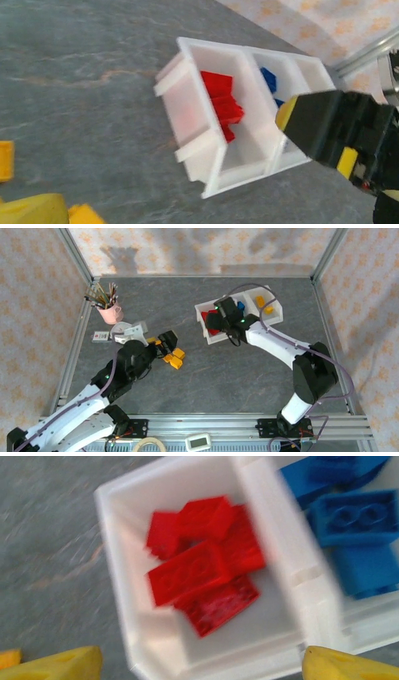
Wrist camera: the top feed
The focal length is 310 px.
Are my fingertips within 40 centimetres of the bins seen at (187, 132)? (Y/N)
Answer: Y
